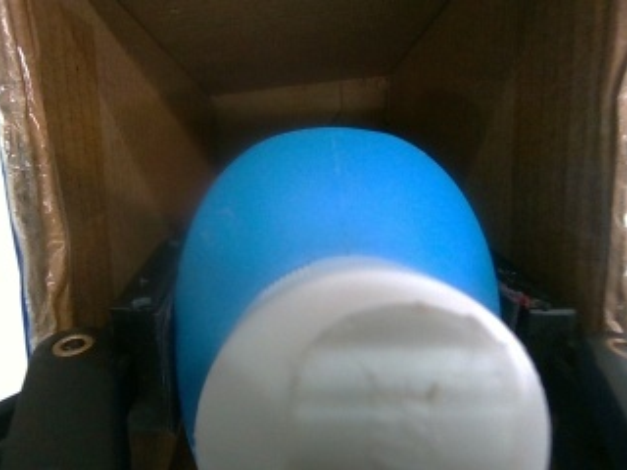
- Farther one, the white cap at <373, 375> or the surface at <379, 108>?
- The surface at <379, 108>.
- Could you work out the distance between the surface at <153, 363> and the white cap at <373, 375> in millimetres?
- Around 39 mm.
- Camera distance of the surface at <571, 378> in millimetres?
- Around 73 mm.
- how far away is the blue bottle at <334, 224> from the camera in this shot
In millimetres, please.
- Around 72 mm.
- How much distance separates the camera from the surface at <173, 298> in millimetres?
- Around 78 mm.
